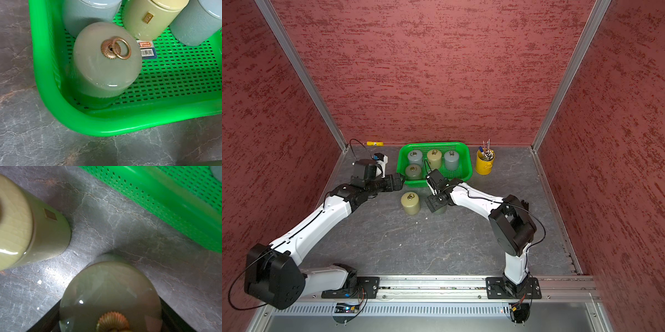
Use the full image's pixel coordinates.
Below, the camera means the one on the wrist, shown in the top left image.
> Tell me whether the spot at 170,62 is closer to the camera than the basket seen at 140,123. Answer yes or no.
no
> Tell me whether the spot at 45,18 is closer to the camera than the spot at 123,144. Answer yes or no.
yes
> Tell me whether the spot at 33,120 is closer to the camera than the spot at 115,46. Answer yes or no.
no
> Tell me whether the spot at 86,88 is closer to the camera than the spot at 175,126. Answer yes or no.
yes
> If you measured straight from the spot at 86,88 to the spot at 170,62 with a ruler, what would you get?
approx. 191 millimetres
